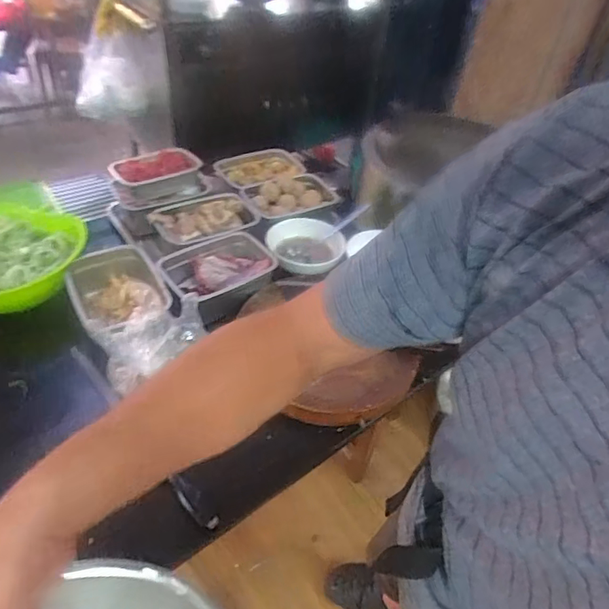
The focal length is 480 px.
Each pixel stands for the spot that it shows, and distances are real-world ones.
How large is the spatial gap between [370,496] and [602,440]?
4.015 ft

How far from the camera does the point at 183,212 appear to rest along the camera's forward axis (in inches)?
39.86

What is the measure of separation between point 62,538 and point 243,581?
42.66 inches

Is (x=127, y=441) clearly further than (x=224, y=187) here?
No

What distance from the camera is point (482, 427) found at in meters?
0.29

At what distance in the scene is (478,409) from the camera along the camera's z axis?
0.29 metres

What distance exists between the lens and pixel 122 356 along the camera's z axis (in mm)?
790

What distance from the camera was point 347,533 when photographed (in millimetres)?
1301

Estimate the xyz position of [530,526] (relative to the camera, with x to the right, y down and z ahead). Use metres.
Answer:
(0.119, 0.117, 0.254)

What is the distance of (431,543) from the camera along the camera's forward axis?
36.0cm

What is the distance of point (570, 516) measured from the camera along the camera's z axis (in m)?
0.23

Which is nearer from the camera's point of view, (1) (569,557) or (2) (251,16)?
(1) (569,557)

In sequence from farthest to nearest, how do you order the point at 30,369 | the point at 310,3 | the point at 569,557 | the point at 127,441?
the point at 310,3
the point at 30,369
the point at 127,441
the point at 569,557

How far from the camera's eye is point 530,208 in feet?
0.84

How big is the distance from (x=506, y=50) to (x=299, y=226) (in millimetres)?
985

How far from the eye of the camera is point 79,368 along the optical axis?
78.4 cm

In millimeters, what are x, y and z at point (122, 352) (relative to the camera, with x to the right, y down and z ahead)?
(-298, 79, 790)

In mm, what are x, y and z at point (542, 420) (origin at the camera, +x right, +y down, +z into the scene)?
(120, 58, 242)

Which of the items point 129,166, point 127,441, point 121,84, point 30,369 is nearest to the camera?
point 127,441

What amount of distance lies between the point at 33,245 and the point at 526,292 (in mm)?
918

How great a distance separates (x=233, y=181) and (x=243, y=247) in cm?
22.6

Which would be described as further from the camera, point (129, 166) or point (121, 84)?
point (121, 84)

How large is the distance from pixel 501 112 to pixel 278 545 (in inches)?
59.28
